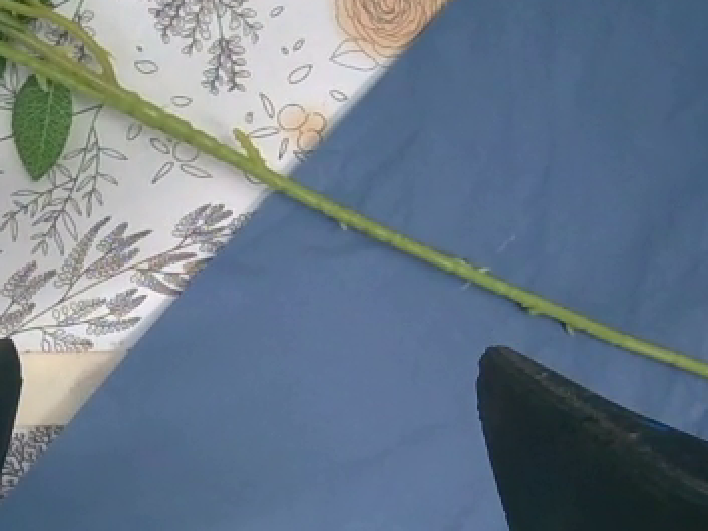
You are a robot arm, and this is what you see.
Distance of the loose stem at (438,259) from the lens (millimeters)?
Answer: 279 mm
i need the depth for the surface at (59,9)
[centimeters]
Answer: 23.3 cm
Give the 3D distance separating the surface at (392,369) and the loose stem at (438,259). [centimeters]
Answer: 4.3 cm
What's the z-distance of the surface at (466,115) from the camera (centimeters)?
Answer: 27.7 cm
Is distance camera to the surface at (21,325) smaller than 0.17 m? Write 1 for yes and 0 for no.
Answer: 0
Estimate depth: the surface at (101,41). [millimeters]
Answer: 239 mm
